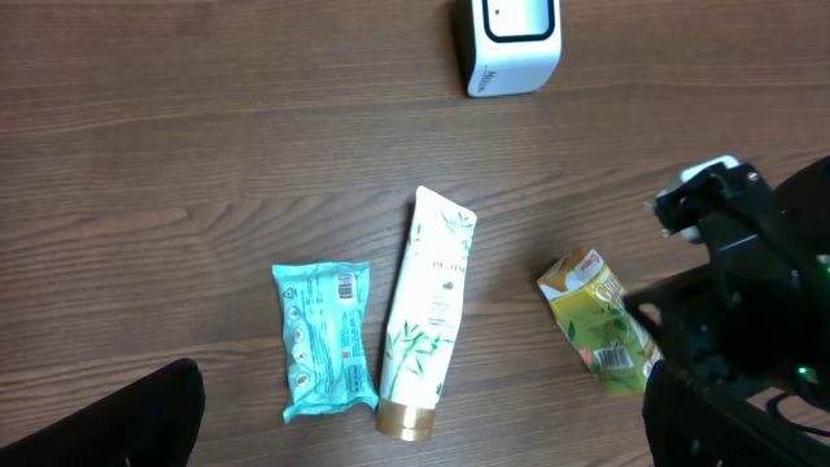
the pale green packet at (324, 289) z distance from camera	36.5cm
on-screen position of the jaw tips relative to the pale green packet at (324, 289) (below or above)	Below
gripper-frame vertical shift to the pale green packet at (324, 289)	Down 13.1cm
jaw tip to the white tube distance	27.2cm
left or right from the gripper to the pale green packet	Left
